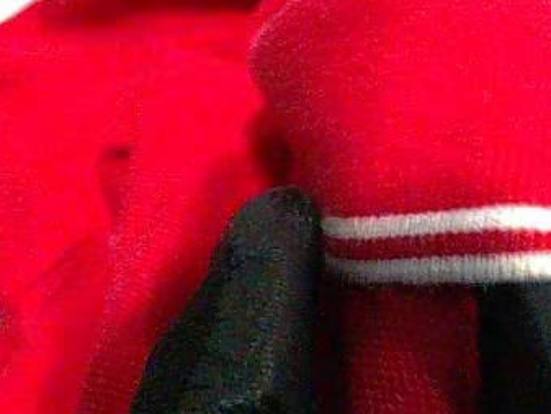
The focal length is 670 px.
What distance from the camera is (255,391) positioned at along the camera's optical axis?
0.196 feet

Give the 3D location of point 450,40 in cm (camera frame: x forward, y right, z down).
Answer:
(7.7, 2.1, -2.0)

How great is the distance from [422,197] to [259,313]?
0.068 ft

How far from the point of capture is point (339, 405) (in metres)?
0.073

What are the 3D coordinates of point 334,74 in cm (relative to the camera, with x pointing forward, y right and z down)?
(8.4, 0.8, -1.7)

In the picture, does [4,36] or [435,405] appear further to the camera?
[4,36]

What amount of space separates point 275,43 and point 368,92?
0.022 metres

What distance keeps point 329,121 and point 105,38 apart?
0.577 ft

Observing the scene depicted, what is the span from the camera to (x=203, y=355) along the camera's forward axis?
6.4cm

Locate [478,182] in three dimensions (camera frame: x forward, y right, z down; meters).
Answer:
(0.066, 0.021, -0.002)

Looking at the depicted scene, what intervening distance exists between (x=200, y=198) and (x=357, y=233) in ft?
0.166

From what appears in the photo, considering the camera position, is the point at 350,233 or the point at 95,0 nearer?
the point at 350,233

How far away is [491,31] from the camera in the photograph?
3.03 inches

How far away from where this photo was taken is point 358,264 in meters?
0.074

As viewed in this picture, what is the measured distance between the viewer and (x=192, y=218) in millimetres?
116

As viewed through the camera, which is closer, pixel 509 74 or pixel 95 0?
pixel 509 74

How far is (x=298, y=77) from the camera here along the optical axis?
0.295 feet

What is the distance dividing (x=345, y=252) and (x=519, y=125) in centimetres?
2.4

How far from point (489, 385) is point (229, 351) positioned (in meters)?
0.027

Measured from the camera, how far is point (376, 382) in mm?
71

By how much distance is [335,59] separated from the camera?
0.085 metres
